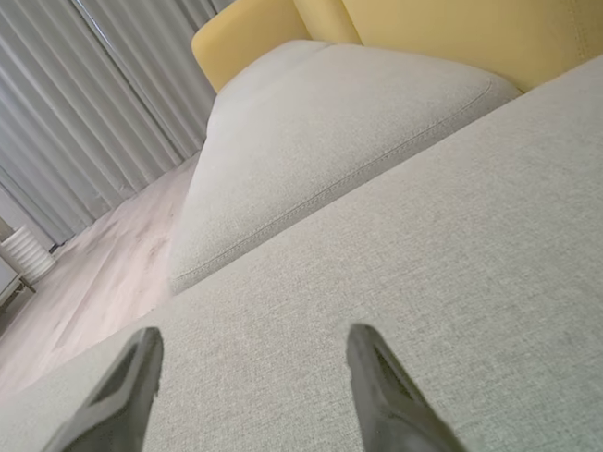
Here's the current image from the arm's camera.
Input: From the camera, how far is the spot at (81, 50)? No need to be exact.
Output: 350 centimetres.
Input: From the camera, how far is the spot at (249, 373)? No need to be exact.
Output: 27 centimetres.
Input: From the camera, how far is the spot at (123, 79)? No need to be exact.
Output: 359 centimetres.
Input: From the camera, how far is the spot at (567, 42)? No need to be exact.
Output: 56 centimetres.
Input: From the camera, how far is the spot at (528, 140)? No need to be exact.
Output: 36 centimetres.
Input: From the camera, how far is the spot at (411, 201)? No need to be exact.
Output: 37 centimetres.
